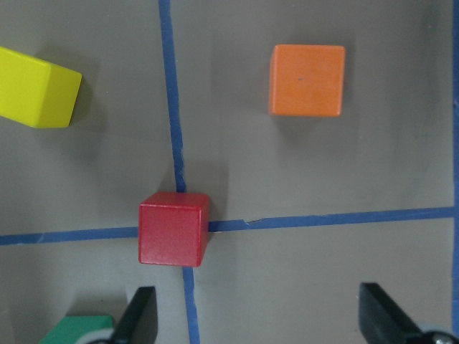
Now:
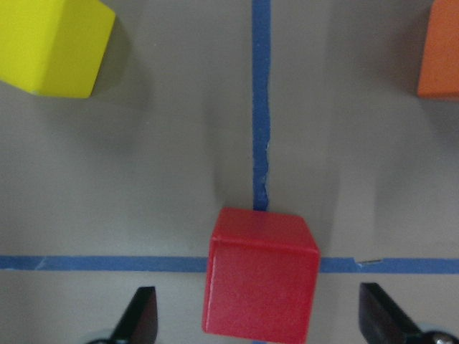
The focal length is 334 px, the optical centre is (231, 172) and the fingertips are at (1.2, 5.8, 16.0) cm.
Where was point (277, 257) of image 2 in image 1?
[178, 213]
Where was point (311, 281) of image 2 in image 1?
[200, 225]
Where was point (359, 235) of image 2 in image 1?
[245, 204]
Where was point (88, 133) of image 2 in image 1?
[68, 149]
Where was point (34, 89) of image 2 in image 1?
[34, 125]
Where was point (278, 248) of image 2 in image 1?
[178, 207]
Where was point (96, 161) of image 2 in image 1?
[74, 167]
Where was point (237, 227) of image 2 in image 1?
[159, 199]
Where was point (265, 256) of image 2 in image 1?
[171, 213]
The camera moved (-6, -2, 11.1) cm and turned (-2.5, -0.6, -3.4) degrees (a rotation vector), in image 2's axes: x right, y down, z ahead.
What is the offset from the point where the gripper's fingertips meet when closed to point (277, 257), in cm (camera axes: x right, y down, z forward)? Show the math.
Match in image 1: (178, 213)
Lens distortion: small
Corrected for the turn = (178, 213) rotated by (2.5, 0.6, 3.4) degrees = (180, 195)
Parallax in x = 180 - 277 = -97 px
Pixels from centre = 180 - 231 = -51 px
Depth = (focal length · move right - pixels from centre · move ahead) / parallax = (334 · (-6) - (-51) · 11.1) / (-97) = (-2004 - (-566.1)) / (-97) = -1437.9 / (-97) = 14.8 cm
Right of the camera = (x - centre x) · depth / focal length = (277 - 231) · 14.8 / 334 = 2.0 cm
Down from the camera = (y - centre y) · depth / focal length = (257 - 172) · 14.8 / 334 = 3.8 cm
Offset = (right, down, depth) - fingertips = (2.0, 3.8, 14.8) - (1.2, 5.8, 16.0) = (0.8, -2.0, -1.2) cm
Would closing now pinch that exact spot? no
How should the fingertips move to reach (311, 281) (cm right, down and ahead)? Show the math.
Match in image 1: (200, 225)
Lens distortion: small
Corrected for the turn = (200, 225) rotated by (2.5, 0.6, 3.4) degrees = (201, 208)
Parallax in x = 201 - 311 = -110 px
Pixels from centre = 201 - 231 = -30 px
Depth = (focal length · move right - pixels from centre · move ahead) / parallax = (334 · (-6) - (-30) · 11.1) / (-110) = (-2004 - (-333)) / (-110) = -1671 / (-110) = 15.2 cm
Right of the camera = (x - centre x) · depth / focal length = (311 - 231) · 15.2 / 334 = 3.6 cm
Down from the camera = (y - centre y) · depth / focal length = (281 - 172) · 15.2 / 334 = 5.0 cm
Offset = (right, down, depth) - fingertips = (3.6, 5.0, 15.2) - (1.2, 5.8, 16.0) = (2.4, -0.8, -0.8) cm
Would closing now pinch that exact spot? maybe
